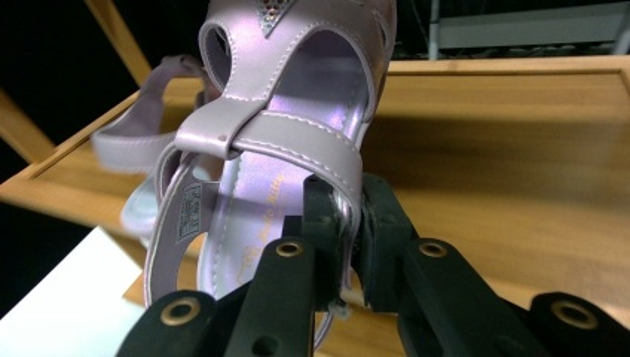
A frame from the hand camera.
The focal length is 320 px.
- How far off is the spot at (x=470, y=295) from whoever took this picture (mm)?
- Measured from the camera, the spot at (x=470, y=295) is 57 mm away.
- Along the viewing direction, how far away is the spot at (x=452, y=200) (mm)?
- In this image, the depth of the spot at (x=452, y=200) is roughly 169 mm.
- How far is the spot at (x=164, y=140) from me, looking through this camera (mm)?
- The depth of the spot at (x=164, y=140) is 161 mm.
- the depth at the spot at (x=608, y=122) (mm)?
- The image puts the spot at (x=608, y=122) at a depth of 189 mm.
- How much farther from the camera is the spot at (x=595, y=198) than the spot at (x=355, y=232) (mm)?
- The spot at (x=595, y=198) is farther from the camera than the spot at (x=355, y=232) by 66 mm.
- Is the spot at (x=620, y=145) nearer than 400 mm to the camera or not? Write 1 for yes and 0 for no.
- 1
- Using depth, how far is the spot at (x=164, y=140) from the spot at (x=355, y=232) (mm)?
- The Euclidean distance from the spot at (x=164, y=140) to the spot at (x=355, y=232) measures 118 mm.
